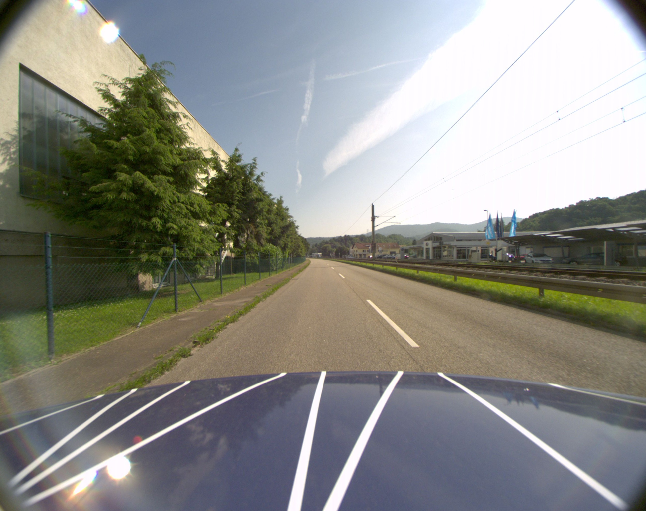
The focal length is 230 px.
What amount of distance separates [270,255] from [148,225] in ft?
42.6

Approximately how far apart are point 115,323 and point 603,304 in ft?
35.2

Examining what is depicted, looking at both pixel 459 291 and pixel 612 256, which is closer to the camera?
pixel 459 291

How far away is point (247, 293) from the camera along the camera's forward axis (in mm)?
10251

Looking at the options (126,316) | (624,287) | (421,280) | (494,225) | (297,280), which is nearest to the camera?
(126,316)

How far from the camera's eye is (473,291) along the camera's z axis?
8.20m

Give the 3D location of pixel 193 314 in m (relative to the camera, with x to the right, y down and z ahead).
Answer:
(-3.85, 1.63, 6.65)

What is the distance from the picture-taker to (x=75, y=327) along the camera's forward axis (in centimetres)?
529

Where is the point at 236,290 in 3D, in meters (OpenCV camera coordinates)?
(-4.05, 1.50, 10.42)

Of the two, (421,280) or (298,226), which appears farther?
(298,226)

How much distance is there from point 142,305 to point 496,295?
11596mm

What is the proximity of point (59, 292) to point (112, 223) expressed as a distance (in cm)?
346

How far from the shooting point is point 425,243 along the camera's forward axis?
56.8 metres

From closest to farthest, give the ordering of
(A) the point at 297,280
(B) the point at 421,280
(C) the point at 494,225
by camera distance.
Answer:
(B) the point at 421,280
(A) the point at 297,280
(C) the point at 494,225

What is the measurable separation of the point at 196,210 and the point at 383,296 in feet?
26.3

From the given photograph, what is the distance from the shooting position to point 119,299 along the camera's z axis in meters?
9.07

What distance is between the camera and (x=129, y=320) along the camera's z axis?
217 inches

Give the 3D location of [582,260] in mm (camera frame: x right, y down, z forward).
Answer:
(26184, 205, 23040)

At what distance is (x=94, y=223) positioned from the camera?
7151 millimetres

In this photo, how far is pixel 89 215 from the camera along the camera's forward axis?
729cm

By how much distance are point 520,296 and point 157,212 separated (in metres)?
11.9

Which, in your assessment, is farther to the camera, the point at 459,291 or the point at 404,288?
the point at 404,288

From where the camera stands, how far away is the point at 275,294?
33.8ft
